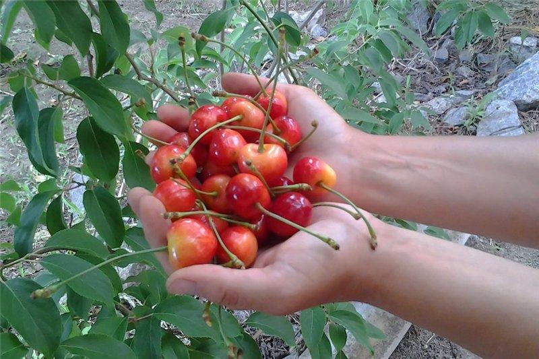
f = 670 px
Depth to the cherry stem near (x=58, y=285), please. approximately 28.4 cm
At what distance from the camera does the red cherry near (x=190, y=243) appear? approximately 32.2 cm
What's the camera's distance to the pile of cherries near (x=236, y=182)? approximately 34.6 cm
Need depth of the point at (x=534, y=172) from the camera. approximately 40.9 cm
Which is nearer to the camera, would you say: the point at (x=439, y=273) or the point at (x=522, y=212)? the point at (x=439, y=273)
Depth of the point at (x=367, y=203) from the viewer? approximately 43.6 cm
